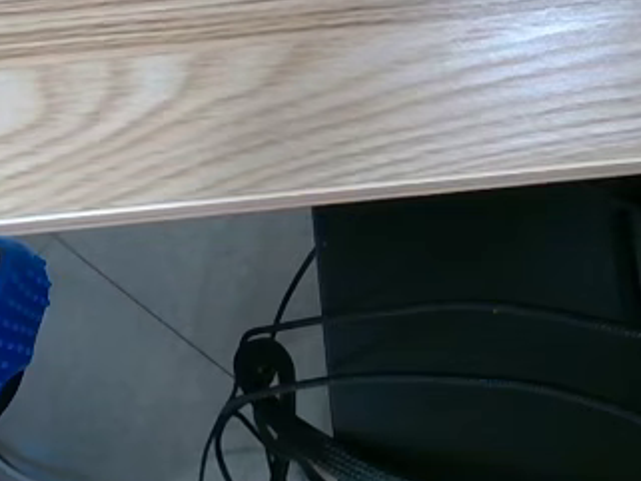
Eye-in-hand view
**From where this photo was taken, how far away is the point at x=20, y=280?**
0.104 m

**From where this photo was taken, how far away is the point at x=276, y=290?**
0.893 m

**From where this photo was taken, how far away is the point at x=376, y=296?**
0.395 m

